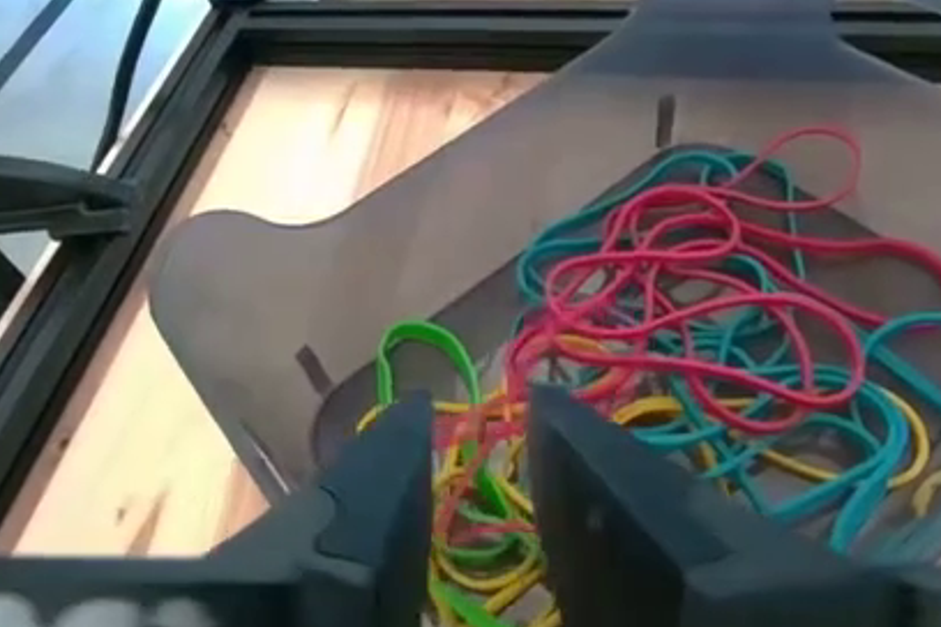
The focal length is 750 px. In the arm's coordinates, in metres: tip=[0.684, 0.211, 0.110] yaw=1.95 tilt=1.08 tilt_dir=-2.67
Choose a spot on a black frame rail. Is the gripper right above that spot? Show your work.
Black frame rail: pixel (446, 31)
Where the gripper would land: (524, 608)
Gap right in the picture ≈ -0.010 m
Gap up in the picture ≈ 0.208 m
Picture right, in the arm's axes = (cos(yaw), sin(yaw)) = (cos(1.95), sin(1.95)) = (-0.370, 0.929)
Picture up, in the arm's axes = (-sin(yaw), cos(yaw)) = (-0.929, -0.370)
Move = gap right * picture right + gap up * picture up = -0.010 * (-0.370, 0.929) + 0.208 * (-0.929, -0.370) = (-0.190, -0.086) m
Target = tip + move = (0.684, 0.211) + (-0.190, -0.086) = (0.494, 0.125) m
Length of the move = sqrt((-0.190)^2 + (-0.086)^2) = 0.209 m
Lined up (within 0.02 m)? 0.209 >= 0.02, so no
